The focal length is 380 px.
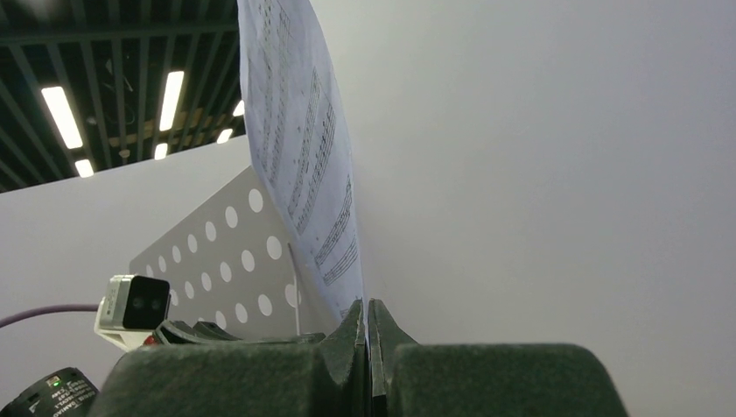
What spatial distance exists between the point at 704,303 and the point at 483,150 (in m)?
0.308

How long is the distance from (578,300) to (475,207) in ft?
0.604

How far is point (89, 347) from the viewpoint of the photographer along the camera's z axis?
725 mm

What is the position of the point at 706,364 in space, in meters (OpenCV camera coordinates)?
(0.374, 0.172, 0.407)

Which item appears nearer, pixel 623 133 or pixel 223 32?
pixel 623 133

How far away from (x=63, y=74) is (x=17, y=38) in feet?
1.192

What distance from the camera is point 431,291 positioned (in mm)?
646

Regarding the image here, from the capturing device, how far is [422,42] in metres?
0.595

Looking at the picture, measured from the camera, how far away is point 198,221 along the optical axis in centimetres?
37.9

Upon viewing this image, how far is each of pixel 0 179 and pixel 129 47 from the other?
1764mm

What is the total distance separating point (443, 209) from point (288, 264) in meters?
0.354

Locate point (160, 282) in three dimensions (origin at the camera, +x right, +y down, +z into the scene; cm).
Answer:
(-17.8, 6.4, 32.7)

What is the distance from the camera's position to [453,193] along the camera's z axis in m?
0.590

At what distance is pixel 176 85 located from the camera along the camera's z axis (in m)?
2.791

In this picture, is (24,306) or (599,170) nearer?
(599,170)

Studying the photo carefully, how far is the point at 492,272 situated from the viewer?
0.561 m

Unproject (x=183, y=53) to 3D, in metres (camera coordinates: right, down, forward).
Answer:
(-1.194, -1.004, 2.465)

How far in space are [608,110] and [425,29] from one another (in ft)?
0.971

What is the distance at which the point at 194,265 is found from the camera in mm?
403

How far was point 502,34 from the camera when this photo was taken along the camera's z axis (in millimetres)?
506

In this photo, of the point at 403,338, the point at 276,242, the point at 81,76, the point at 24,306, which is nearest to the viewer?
the point at 403,338

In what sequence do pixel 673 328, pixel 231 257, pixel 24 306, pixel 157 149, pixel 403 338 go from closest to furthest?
pixel 403 338
pixel 231 257
pixel 673 328
pixel 24 306
pixel 157 149

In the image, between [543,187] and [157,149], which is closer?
[543,187]
